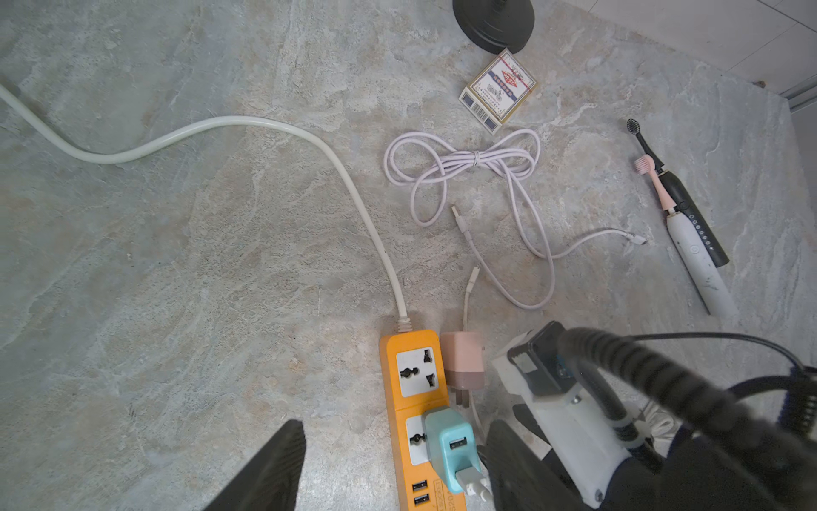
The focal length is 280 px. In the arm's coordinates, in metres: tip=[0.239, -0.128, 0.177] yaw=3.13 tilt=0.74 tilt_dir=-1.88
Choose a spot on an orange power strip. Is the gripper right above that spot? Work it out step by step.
Orange power strip: at (415, 387)
Spot straight below the gripper: (348, 374)
Gap right in the picture ≈ 0.054 m
Gap up in the picture ≈ -0.008 m
Picture right, in the arm's axes = (cos(yaw), sin(yaw)) = (cos(3.13), sin(3.13)) = (-1.000, 0.012)
Picture up, in the arm's axes = (-sin(yaw), cos(yaw)) = (-0.012, -1.000)
Move = gap right × picture right + gap up × picture up = 0.054 × (-1.000, 0.012) + (-0.008) × (-0.012, -1.000) = (-0.054, 0.009) m
New position = tip + move = (0.239, -0.128) + (-0.054, 0.009) = (0.185, -0.119) m
Distance to move = √((-0.054)² + 0.009²) = 0.055 m
Lined up (within 0.02 m)? 0.055 ≥ 0.02, so no
